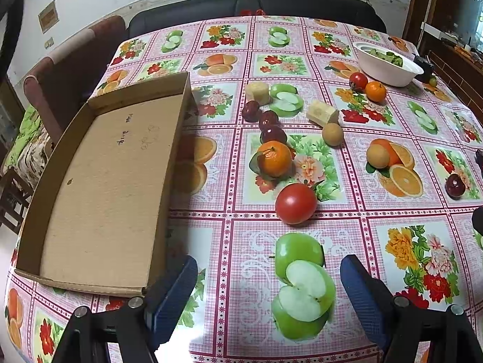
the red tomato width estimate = 1.4 in.
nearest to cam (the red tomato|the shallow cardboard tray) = The red tomato.
